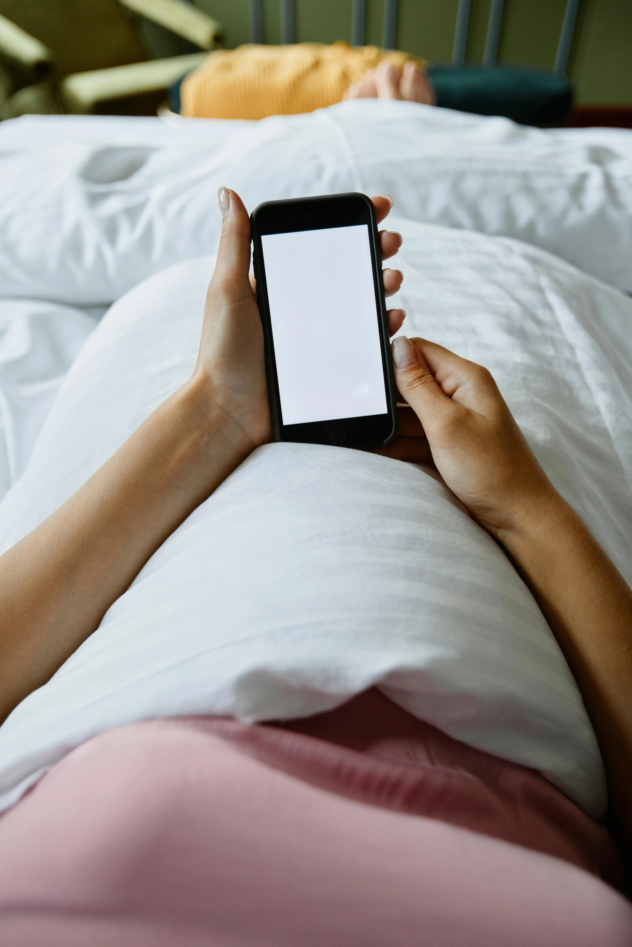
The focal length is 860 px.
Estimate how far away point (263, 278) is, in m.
0.462
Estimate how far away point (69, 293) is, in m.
0.627
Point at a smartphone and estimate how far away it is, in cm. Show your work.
Location: (324, 321)
Edge pixels: (309, 198), (341, 444)
Size in the image = √((341 - 309)² + (444 - 198)²) = 248 px
Physical size ≈ 13.4 cm
Distance from the camera = focal length · physical size / size in the image = 860 · 13.4 / 248 = 46.5 cm
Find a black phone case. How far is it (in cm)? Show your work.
Location: (269, 325)
Edge pixels: (299, 198), (349, 446)
Size in the image = √((349 - 299)² + (446 - 198)²) = 253 px
Physical size ≈ 13.6 cm
Distance from the camera = focal length · physical size / size in the image = 860 · 13.6 / 253 = 46.2 cm
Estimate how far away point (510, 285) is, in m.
0.547
